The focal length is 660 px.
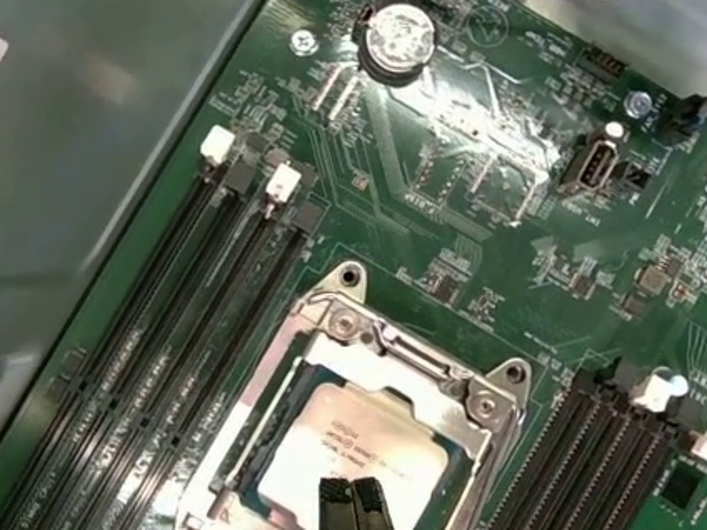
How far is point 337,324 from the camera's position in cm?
18.7

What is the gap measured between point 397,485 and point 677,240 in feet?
0.358

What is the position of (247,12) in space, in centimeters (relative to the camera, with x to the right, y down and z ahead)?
(-3.1, -7.3, 18.6)

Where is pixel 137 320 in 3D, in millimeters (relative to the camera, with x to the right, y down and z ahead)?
(-62, 16, 187)

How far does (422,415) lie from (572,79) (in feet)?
0.356

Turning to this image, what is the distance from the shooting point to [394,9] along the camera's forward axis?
0.188m

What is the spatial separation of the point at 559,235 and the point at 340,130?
71 mm

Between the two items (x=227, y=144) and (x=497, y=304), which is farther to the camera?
(x=497, y=304)

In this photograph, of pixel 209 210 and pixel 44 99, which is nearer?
pixel 44 99

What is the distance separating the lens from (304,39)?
0.191m

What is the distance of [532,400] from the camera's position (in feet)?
0.649

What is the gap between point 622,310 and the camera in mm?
200

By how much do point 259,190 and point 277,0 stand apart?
0.190ft

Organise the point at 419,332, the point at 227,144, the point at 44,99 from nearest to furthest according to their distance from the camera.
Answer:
1. the point at 44,99
2. the point at 227,144
3. the point at 419,332

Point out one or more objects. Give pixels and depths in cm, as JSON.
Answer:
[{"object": "cpu cover", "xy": [434, 392], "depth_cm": 18.9}, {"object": "motherboard", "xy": [509, 167], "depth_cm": 19.7}]

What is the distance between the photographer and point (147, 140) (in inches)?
6.75

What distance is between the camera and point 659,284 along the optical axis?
0.198m

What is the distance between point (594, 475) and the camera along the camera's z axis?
19.6 centimetres
